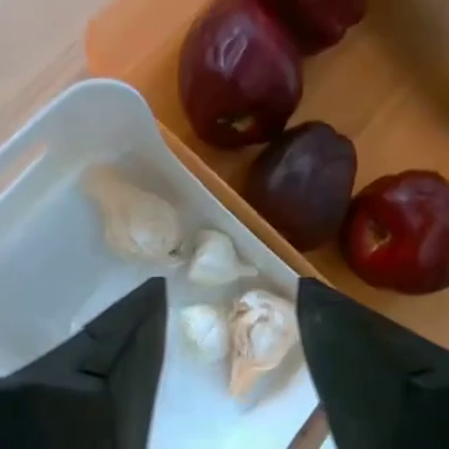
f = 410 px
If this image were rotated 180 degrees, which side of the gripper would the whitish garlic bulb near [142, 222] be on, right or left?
right

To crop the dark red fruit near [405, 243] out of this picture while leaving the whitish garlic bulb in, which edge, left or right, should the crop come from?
right

